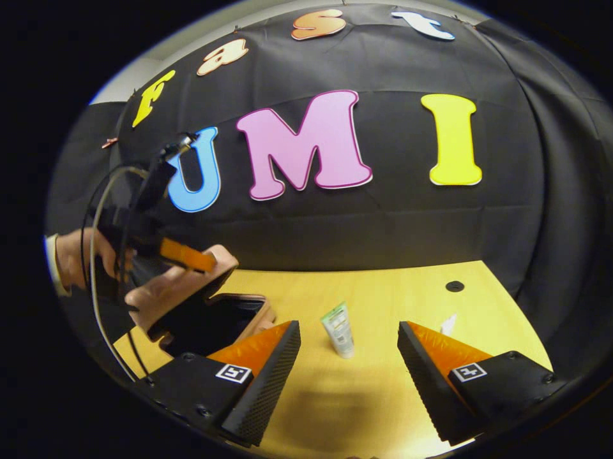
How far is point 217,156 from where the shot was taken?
60.3 centimetres

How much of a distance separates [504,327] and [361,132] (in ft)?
2.076

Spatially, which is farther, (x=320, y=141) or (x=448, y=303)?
(x=320, y=141)

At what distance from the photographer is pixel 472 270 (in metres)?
0.466

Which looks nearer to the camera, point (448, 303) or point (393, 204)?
point (448, 303)

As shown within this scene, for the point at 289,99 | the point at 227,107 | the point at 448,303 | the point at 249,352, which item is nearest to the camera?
the point at 249,352

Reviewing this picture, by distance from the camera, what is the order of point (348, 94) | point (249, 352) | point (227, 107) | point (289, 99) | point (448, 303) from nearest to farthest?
1. point (249, 352)
2. point (448, 303)
3. point (348, 94)
4. point (289, 99)
5. point (227, 107)

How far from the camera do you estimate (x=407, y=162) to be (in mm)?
455

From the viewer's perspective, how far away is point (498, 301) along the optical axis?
0.991 ft

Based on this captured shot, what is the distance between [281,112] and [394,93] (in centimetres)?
31.4

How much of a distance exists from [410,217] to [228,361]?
55.7 centimetres

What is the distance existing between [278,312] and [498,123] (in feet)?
2.976

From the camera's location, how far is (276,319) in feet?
1.672

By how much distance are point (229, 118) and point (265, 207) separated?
0.365 meters

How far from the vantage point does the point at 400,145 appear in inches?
17.44

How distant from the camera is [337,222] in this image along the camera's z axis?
1.925 ft

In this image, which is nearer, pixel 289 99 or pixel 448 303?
pixel 448 303

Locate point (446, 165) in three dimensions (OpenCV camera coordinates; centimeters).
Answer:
(35.8, -19.9, 42.3)

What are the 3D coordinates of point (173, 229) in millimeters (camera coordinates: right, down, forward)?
(-629, -4, 813)

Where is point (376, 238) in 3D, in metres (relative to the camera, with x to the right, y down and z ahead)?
(0.204, 0.031, 0.576)

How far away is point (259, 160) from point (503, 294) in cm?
80.3

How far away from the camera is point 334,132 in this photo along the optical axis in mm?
477

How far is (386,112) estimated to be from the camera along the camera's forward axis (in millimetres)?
420
